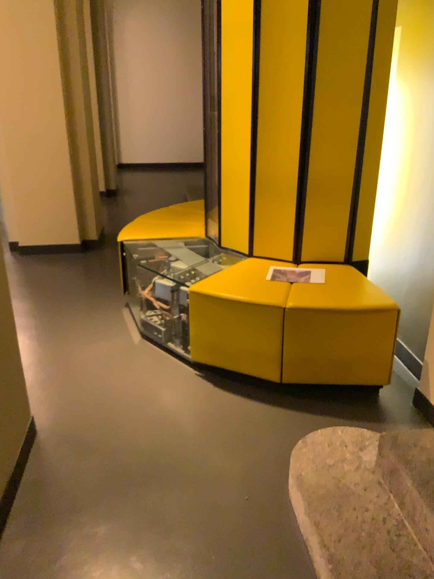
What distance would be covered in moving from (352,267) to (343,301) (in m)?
0.57

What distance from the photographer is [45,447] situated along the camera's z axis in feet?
6.70

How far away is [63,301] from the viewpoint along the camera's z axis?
349cm

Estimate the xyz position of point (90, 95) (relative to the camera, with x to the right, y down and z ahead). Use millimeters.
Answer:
(-1127, -1687, 4340)

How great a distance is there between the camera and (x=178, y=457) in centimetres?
199

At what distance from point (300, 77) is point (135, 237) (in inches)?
60.0

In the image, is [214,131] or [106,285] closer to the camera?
[214,131]

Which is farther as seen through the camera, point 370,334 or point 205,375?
point 205,375

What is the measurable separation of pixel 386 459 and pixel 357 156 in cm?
158

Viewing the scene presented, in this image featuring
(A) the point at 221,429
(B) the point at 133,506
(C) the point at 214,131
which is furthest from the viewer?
(C) the point at 214,131

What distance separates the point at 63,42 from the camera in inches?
157

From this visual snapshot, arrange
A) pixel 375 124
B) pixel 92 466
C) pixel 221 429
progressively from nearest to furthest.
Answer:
pixel 92 466 → pixel 221 429 → pixel 375 124

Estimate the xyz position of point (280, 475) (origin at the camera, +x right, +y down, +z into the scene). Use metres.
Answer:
(0.25, 0.75, 1.90)

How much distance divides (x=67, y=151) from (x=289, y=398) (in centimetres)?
305

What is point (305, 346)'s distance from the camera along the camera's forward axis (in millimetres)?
2301

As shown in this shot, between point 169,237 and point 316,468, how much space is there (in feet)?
6.67

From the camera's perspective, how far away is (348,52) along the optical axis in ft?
7.80

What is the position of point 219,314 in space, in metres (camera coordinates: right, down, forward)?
(0.02, 0.16, 2.41)

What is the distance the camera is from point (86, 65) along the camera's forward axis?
4.21 metres

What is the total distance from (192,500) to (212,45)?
2.31 metres

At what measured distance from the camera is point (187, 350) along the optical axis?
263 centimetres

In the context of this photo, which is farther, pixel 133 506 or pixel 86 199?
pixel 86 199

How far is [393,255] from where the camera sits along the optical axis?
109 inches
